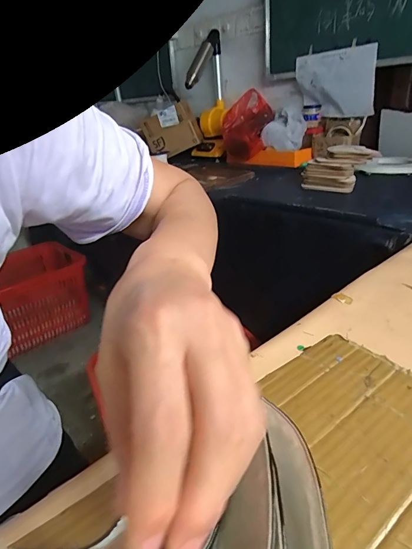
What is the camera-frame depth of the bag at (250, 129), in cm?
144.2
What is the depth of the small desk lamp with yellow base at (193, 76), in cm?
157.3
